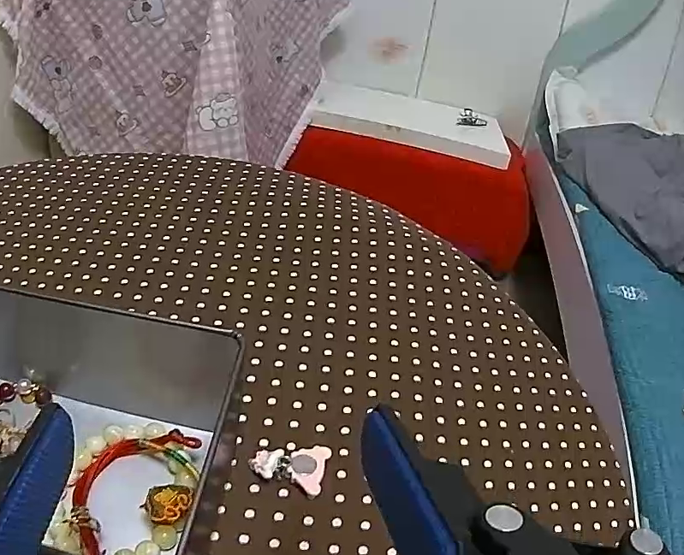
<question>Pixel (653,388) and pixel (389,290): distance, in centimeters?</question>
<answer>roughly 62.8 cm</answer>
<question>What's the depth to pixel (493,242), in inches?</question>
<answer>Pixel (493,242) sits about 56.8 in away.</answer>
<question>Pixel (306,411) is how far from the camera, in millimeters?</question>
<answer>Depth: 239 mm.</answer>
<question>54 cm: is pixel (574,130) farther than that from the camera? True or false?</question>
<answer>true</answer>
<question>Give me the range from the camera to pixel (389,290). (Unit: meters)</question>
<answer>The camera is 0.318 m from pixel (389,290).</answer>
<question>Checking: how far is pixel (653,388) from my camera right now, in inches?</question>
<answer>It's about 27.9 in away.</answer>
